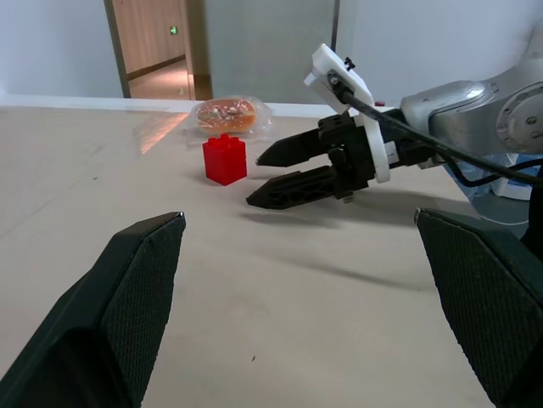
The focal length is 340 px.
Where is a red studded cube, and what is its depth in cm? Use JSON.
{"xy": [225, 157], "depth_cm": 32.1}
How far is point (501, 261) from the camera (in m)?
0.065
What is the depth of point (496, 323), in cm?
6.6
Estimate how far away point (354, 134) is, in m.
0.247
